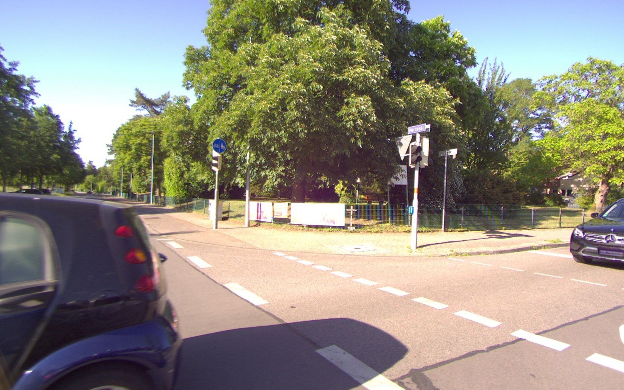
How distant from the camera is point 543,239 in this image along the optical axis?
1104 cm

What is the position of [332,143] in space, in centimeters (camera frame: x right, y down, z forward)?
(71, -171, 1158)

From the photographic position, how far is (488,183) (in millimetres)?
18093

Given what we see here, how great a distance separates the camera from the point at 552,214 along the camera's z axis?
2044cm

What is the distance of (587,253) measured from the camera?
839 cm

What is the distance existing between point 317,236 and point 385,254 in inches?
123

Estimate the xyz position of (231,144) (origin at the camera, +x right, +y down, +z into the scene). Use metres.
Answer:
(-3.84, -2.32, 15.83)

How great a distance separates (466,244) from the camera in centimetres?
959

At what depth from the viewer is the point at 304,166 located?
44.6 ft

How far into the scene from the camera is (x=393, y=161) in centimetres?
1261

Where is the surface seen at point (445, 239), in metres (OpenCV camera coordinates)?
(4.13, 1.33, 10.25)

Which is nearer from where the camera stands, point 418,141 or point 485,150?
point 418,141

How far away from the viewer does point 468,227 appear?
13.2 m

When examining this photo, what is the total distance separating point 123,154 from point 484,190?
155 feet

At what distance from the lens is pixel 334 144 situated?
11.1m

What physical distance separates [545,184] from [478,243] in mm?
55512

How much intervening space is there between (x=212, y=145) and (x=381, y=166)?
705cm

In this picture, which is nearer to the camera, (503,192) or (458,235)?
(458,235)

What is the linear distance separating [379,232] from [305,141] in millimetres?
4185

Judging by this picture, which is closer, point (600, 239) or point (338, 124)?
point (600, 239)

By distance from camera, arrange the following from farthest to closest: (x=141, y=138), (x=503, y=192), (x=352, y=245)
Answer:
1. (x=141, y=138)
2. (x=503, y=192)
3. (x=352, y=245)

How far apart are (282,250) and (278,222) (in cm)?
528

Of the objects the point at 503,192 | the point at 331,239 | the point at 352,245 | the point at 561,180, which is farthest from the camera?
the point at 561,180
